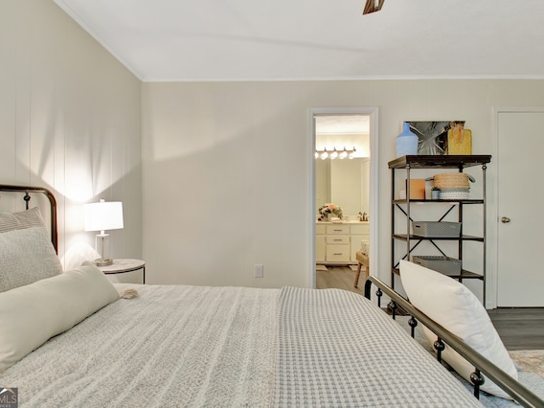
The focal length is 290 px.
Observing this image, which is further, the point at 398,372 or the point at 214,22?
the point at 214,22

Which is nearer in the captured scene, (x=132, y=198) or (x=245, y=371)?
(x=245, y=371)

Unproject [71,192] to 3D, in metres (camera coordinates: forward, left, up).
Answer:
(1.99, 1.43, 0.08)

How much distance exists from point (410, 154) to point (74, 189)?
292cm

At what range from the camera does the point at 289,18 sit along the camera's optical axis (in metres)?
2.12

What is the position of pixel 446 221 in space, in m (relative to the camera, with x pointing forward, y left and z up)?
(2.96, -1.77, -0.18)

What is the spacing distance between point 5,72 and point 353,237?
491cm

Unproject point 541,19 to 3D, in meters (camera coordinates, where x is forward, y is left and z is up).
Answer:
(2.17, -1.98, 1.36)

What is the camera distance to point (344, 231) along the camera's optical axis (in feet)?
17.2

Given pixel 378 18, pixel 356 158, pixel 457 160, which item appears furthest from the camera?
pixel 356 158

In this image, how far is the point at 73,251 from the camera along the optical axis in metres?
2.00

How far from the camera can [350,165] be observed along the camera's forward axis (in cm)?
559

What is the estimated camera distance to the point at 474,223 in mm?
3077

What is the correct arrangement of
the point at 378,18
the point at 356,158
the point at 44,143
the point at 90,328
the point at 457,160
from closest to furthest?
the point at 90,328, the point at 44,143, the point at 378,18, the point at 457,160, the point at 356,158

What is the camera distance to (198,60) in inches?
107

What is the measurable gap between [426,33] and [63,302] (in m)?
2.94

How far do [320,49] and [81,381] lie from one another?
2.75m

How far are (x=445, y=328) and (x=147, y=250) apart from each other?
2.84 meters

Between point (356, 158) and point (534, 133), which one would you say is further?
point (356, 158)

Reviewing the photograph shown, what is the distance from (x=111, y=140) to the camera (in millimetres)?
2492

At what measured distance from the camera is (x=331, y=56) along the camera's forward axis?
2686mm

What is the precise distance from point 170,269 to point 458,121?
3451mm

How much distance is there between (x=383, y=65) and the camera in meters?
2.85
